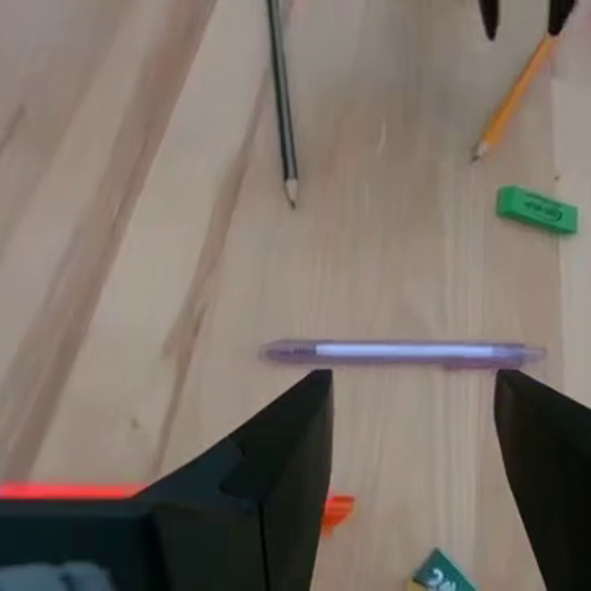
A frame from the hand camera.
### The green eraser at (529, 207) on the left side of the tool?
Nope.

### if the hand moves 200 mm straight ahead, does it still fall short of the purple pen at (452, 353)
Nope.

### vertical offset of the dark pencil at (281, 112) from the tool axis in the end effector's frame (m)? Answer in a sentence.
For the arm to point straight at the dark pencil at (281, 112), its up/down shift in gripper coordinates is 0.048 m up.

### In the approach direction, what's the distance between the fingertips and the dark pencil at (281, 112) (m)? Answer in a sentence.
The forward distance from the fingertips along the gripper's pointing direction to the dark pencil at (281, 112) is 0.230 m.

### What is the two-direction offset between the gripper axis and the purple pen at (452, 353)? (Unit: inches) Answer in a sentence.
The alignment correction needed for the purple pen at (452, 353) in gripper coordinates is 1.4 in to the right and 2.5 in down.

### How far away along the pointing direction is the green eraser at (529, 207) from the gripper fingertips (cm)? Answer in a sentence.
In the pointing direction, the distance still to close between the jaws and the green eraser at (529, 207) is 21.8 cm.

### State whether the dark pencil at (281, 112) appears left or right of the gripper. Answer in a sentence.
For alignment with the dark pencil at (281, 112), the direction of travel is left.

